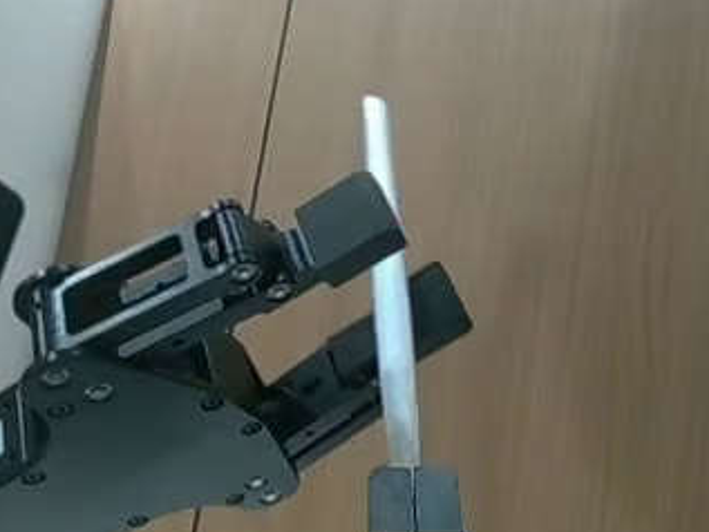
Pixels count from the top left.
**Question:** Find the distance between the spot at pixel x=428, y=439 and the camera. Measure in mm. A rough figure will do.
**Answer:** 478

**Question:** Find the distance between the spot at pixel x=124, y=195 and the camera. Measure in mm. A rough figure will do.
**Answer:** 840

**Question:** Find the distance between the spot at pixel x=410, y=52 and the camera. Measure in mm. A rough figure will do.
**Answer:** 556

**Question:** Find the distance between the spot at pixel x=276, y=477 and the camera. Measure in mm. A rough figure will do.
**Answer:** 258

**Question:** Find the distance between the spot at pixel x=488, y=412 and the camera. Measure in mm. A rough figure will do.
**Answer:** 450

**Question:** Find the distance between the spot at pixel x=636, y=419 and the camera. Measure in mm. A rough figure will do.
**Answer:** 385

**Question:** I want to know how far the spot at pixel x=517, y=305 is from the camera. Measure in mm. A rough figure will do.
**Answer:** 450

**Question:** Estimate the distance that separates the spot at pixel x=124, y=195 and the spot at pixel x=276, y=477. Measure in mm. A rough figure will do.
**Answer:** 628

